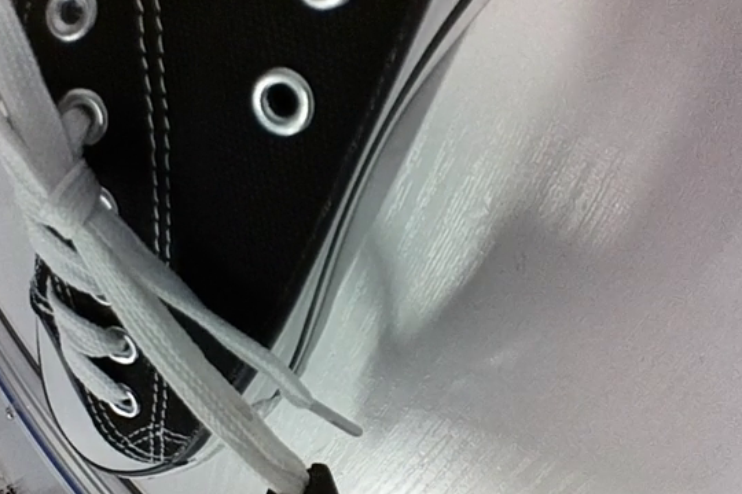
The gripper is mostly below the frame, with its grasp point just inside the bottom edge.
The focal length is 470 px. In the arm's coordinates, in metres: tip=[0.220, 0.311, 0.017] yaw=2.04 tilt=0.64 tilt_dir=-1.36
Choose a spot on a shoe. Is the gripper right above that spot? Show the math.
Shoe: at (206, 77)
Where the gripper would land: (368, 422)
Gap right in the image ≈ -0.007 m
Gap up in the image ≈ 0.081 m
Image right, in the arm's axes = (cos(yaw), sin(yaw)) = (cos(2.04), sin(2.04)) = (-0.452, 0.892)
Image up, in the arm's axes = (-sin(yaw), cos(yaw)) = (-0.892, -0.452)
Move = gap right × image right + gap up × image up = -0.007 × (-0.452, 0.892) + 0.081 × (-0.892, -0.452) = (-0.069, -0.043) m
Goal = tip + move = (0.220, 0.311) + (-0.069, -0.043) = (0.151, 0.268) m
Distance to move = √((-0.069)² + (-0.043)²) = 0.081 m
Lined up (within 0.02 m)? 0.081 ≥ 0.02, so no
